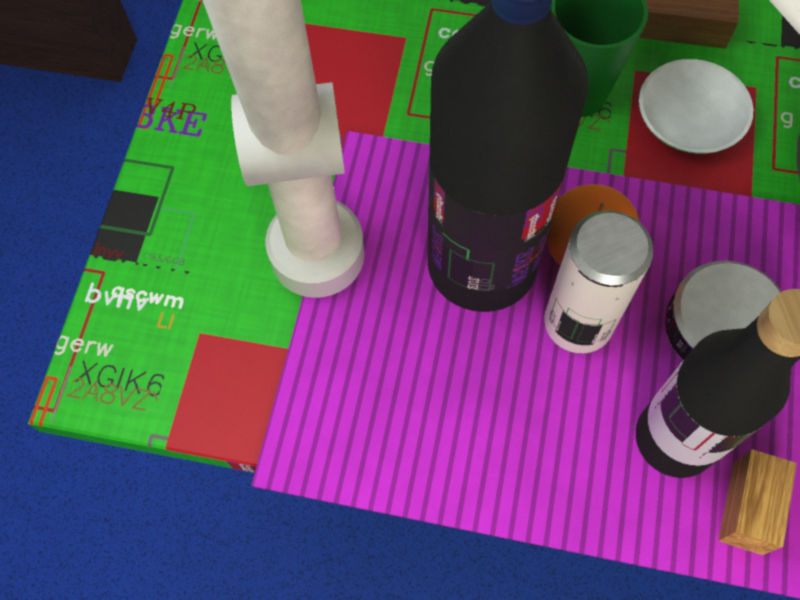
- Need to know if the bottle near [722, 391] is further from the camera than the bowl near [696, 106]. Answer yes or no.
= no
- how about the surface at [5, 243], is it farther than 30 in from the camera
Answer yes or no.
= yes
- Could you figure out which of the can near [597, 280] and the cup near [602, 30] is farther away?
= cup
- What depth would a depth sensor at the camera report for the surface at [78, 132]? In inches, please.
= 72.1
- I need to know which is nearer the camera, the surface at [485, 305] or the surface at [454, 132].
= surface at [454, 132]
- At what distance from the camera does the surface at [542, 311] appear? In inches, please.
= 27.5
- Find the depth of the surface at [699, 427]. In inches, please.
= 21.4
